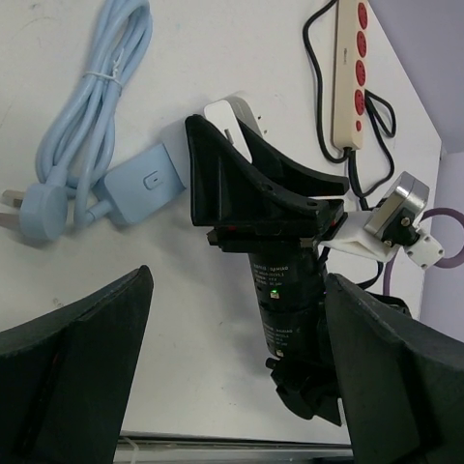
Suppose the blue socket block at (143, 188) and the light blue three-pin plug at (32, 213) swapped positions. From the camera's view, which side of the blue socket block at (143, 188) would the light blue three-pin plug at (32, 213) sit on, left or right?
=> right
From the camera's perspective, is 'to the right of the blue socket block at (143, 188)' a wrong description of where the light blue three-pin plug at (32, 213) is?
=> yes
